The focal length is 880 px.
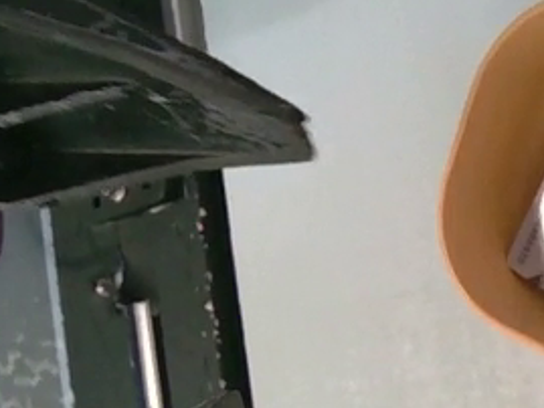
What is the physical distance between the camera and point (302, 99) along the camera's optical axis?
37.7 cm

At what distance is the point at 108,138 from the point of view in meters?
0.20

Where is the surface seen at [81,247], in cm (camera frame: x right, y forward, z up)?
(-9.4, 47.9, -2.4)

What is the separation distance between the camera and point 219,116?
185 millimetres

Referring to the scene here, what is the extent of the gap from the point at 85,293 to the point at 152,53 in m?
0.32

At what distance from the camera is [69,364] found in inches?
19.15

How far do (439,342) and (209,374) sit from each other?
13.2 centimetres

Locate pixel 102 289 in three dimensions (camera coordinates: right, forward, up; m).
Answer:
(-0.082, 0.460, -0.044)

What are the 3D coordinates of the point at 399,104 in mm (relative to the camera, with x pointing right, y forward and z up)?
(50, 339, 38)

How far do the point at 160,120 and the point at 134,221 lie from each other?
0.870 feet

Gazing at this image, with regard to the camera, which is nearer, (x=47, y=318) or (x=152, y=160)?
(x=152, y=160)

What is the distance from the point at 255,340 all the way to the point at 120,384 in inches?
3.79

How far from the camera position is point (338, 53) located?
1.191ft

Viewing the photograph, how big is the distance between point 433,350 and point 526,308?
0.06m

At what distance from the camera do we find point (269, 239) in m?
0.39

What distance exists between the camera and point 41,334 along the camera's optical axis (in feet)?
1.67

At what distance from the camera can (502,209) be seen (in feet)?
0.93

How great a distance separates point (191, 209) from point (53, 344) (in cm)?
13.3

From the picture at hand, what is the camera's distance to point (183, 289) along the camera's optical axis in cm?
42.5
